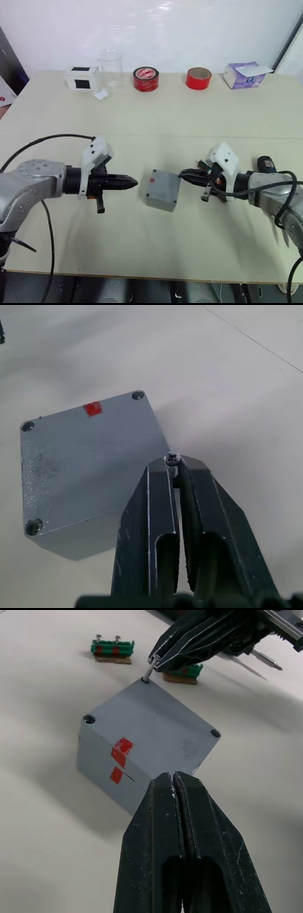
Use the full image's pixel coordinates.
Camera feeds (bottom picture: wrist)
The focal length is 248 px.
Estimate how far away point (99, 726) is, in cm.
15.4
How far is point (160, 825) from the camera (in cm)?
6.3
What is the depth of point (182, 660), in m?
0.173
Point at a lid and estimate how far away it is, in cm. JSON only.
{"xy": [155, 726], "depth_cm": 16.9}
